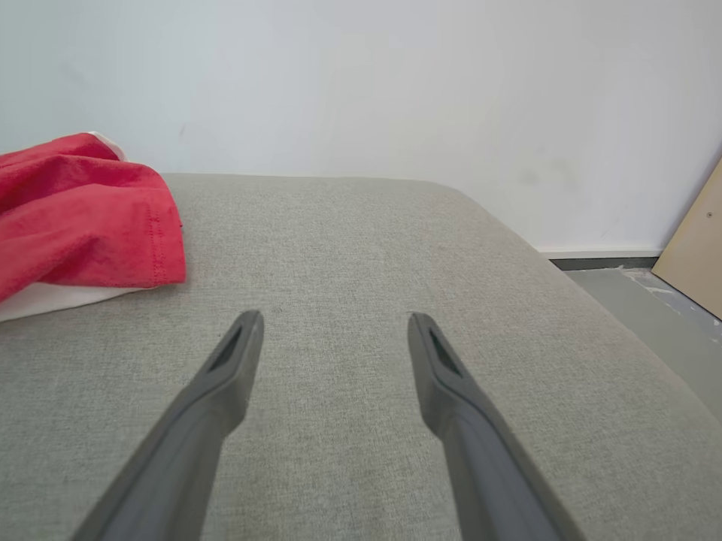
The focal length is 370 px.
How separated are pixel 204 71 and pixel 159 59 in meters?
0.07

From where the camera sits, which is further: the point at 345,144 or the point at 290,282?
the point at 345,144

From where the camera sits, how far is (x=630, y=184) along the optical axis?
91.3 cm

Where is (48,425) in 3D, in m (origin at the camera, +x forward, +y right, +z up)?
(0.155, -0.142, -0.071)

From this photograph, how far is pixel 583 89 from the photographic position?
74.7 cm

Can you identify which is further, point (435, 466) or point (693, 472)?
point (693, 472)

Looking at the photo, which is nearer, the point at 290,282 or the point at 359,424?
the point at 359,424

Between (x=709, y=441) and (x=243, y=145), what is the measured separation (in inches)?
27.25

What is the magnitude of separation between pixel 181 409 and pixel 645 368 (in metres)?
0.30

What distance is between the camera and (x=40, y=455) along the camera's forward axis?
0.479ft

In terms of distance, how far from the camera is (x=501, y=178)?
32.42 inches

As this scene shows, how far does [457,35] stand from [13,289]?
2.342ft

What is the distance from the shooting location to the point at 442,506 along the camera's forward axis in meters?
0.17

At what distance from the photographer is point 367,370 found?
0.21 m

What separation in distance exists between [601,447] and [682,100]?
0.96m

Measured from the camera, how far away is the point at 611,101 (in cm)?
77.5

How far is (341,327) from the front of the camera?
230 millimetres

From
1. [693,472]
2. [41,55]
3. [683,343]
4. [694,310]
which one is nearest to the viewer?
[693,472]

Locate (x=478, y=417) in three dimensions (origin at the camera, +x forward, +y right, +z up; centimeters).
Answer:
(7.1, 2.2, -2.8)

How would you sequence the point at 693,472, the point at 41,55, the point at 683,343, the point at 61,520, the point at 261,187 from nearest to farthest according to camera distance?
1. the point at 61,520
2. the point at 693,472
3. the point at 261,187
4. the point at 41,55
5. the point at 683,343

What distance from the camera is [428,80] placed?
2.197ft

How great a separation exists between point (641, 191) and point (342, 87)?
2.606 ft

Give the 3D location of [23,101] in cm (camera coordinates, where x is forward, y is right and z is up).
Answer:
(53.2, -53.7, 27.1)
